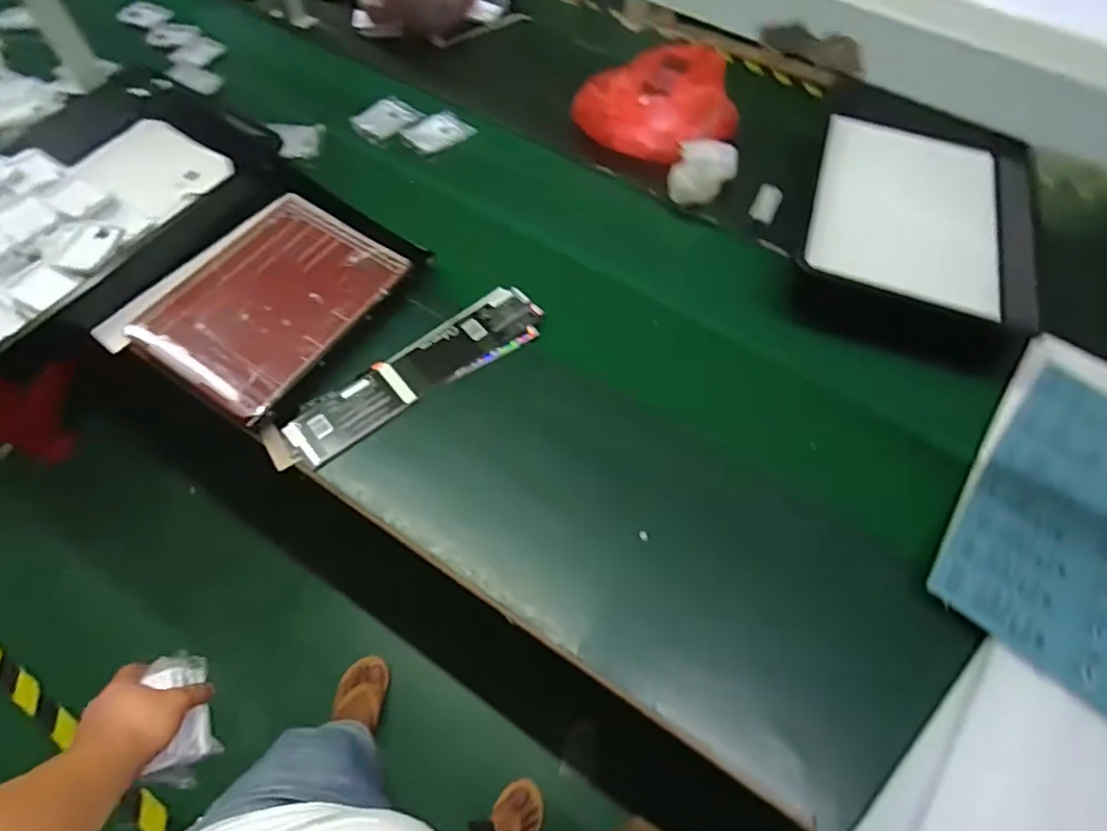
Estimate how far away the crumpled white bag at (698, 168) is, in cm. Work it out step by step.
Opposite edges: (668, 172), (737, 172)
Actual size ≈ 12.0 cm
Size in pixels = 737 − 668 = 69 px
Focal length ≈ 590 px
Distance from the camera = focal length × actual size ÷ size in pixels = 590 × 12.0 ÷ 69 = 102.6 cm
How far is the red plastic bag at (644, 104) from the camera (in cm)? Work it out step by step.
Opposite edges: (569, 110), (737, 110)
Actual size ≈ 30.9 cm
Size in pixels = 737 − 569 = 168 px
Distance from the camera = focal length × actual size ÷ size in pixels = 590 × 30.9 ÷ 168 = 108.5 cm
